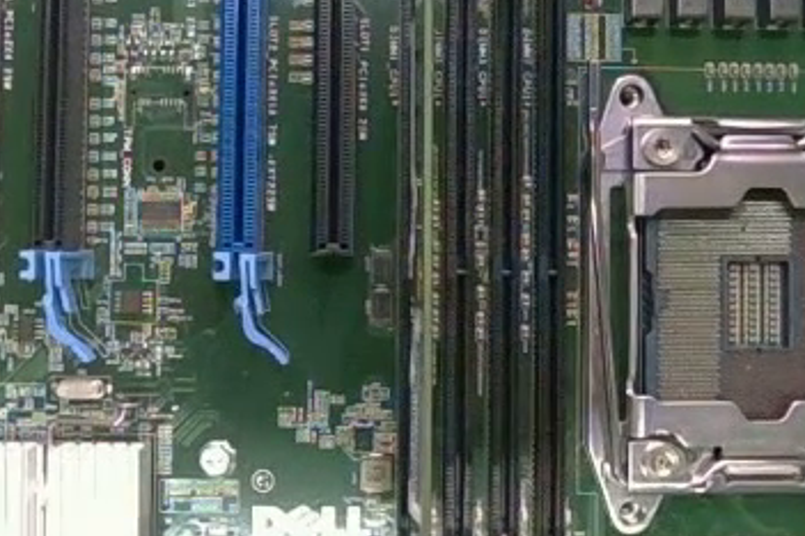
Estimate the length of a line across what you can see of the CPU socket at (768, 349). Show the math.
Actual size: about 8.3 cm
Edge pixels: (768, 122), (768, 491)
Size in the image = 491 - 122 = 369 px
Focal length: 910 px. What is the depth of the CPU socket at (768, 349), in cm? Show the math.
Distance = focal length * actual size / size in the image = 910 * 8.3 / 369 = 20.5 cm
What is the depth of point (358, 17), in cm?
20.7
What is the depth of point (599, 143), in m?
0.20
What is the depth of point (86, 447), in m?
0.20
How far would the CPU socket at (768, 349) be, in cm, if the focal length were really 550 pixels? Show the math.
Distance = focal length * actual size / size in the image = 550 * 8.3 / 369 = 12.4 cm
